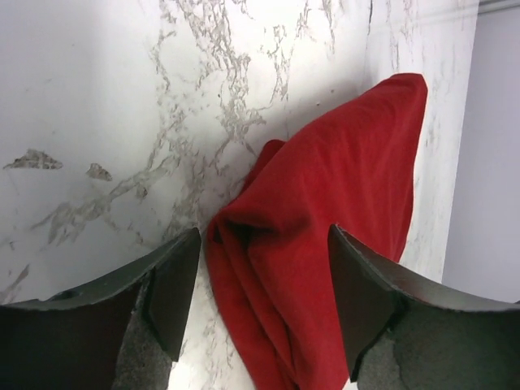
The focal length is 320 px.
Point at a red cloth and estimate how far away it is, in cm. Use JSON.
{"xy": [344, 172], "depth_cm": 18.2}
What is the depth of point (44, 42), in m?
0.098
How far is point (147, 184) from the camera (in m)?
0.131
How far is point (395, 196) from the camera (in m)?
0.266
